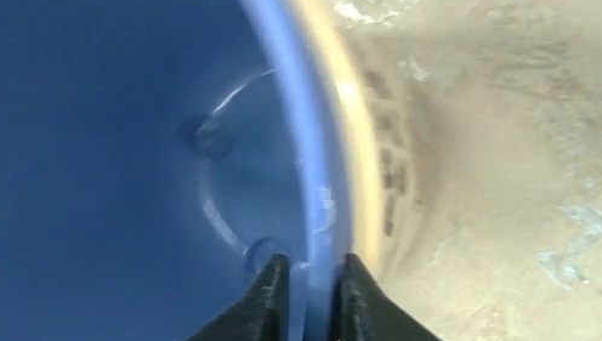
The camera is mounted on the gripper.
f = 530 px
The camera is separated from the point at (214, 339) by 8.5 cm.
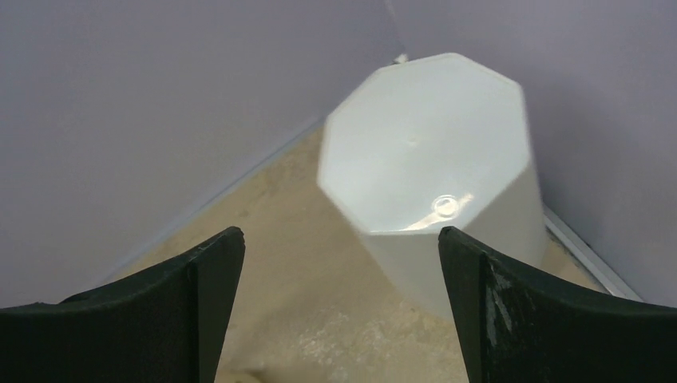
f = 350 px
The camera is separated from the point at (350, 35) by 60.6 cm.
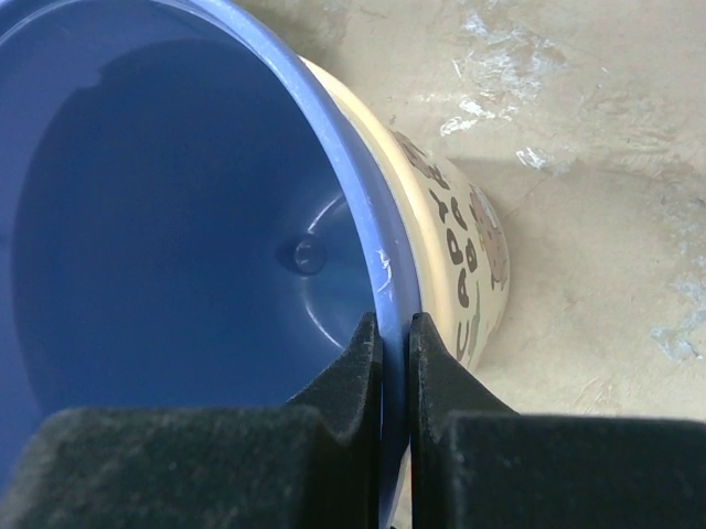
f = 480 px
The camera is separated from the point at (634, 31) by 33.5 cm.
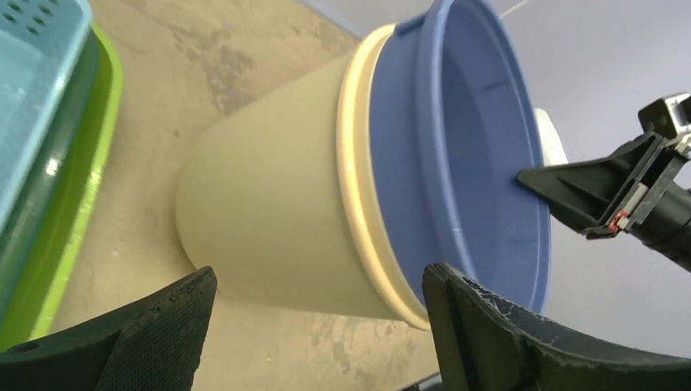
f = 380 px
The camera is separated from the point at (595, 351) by 6.2 cm.
